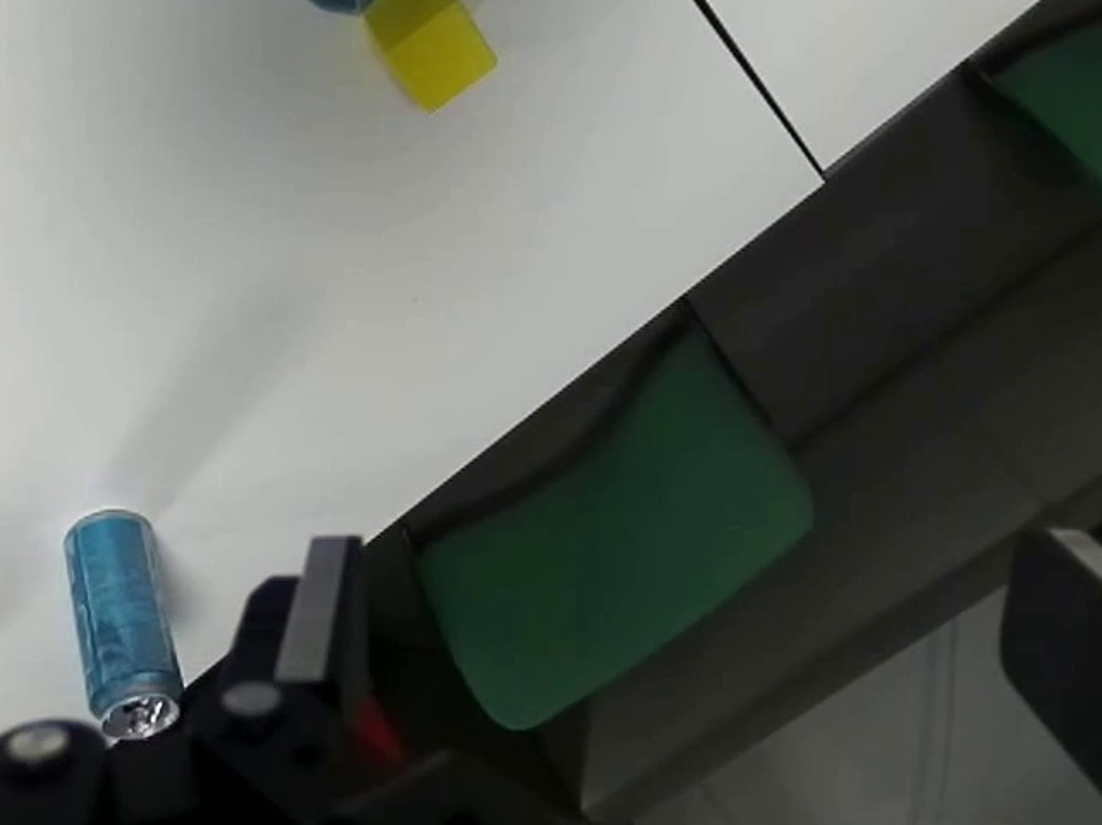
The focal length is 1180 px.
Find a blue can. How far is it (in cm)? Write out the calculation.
Position in the image: (133, 676)
Edge pixels: (78, 632), (165, 618)
Size in the image = √((165 - 78)² + (632 - 618)²) = 88 px
Real size ≈ 6.1 cm
Depth = focal length × real size / size in the image = 1180 × 6.1 / 88 = 81.8 cm
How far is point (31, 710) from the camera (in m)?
1.065
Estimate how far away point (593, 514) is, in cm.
136.9
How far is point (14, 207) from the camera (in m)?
0.680
